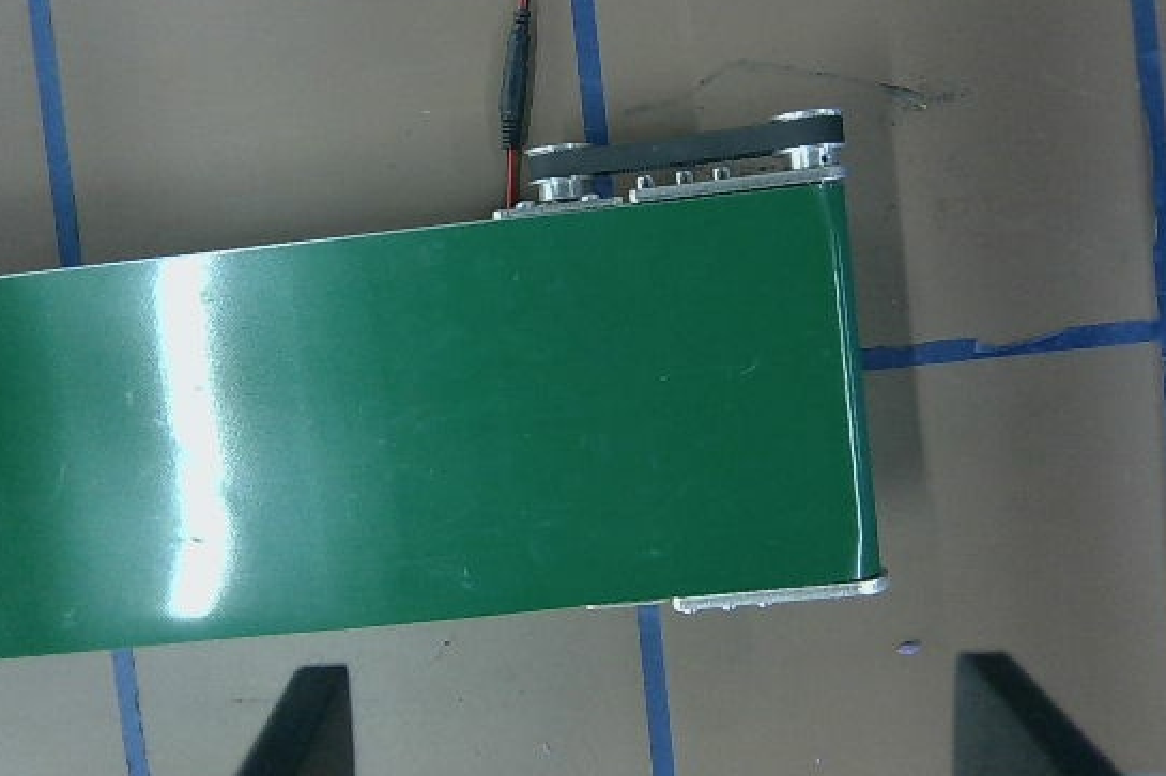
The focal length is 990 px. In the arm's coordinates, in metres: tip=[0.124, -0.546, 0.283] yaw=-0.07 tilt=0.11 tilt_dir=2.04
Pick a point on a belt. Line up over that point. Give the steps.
Belt: pixel (377, 445)
Where the gripper would land: (638, 467)
Offset right in the picture ≈ -0.101 m
Offset up in the picture ≈ 0.010 m
Picture right, in the arm's axes = (cos(yaw), sin(yaw)) = (cos(-0.07), sin(-0.07)) = (0.998, -0.070)
Picture up, in the arm's axes = (-sin(yaw), cos(yaw)) = (0.070, 0.998)
Move = offset right × picture right + offset up × picture up = -0.101 × (0.998, -0.070) + 0.010 × (0.070, 0.998) = (-0.100, 0.017) m
Goal = tip + move = (0.124, -0.546) + (-0.100, 0.017) = (0.024, -0.529) m
Distance to move = √((-0.100)² + 0.017²) = 0.101 m
Lined up before the move (within 0.02 m)? 0.101 ≥ 0.02, so no
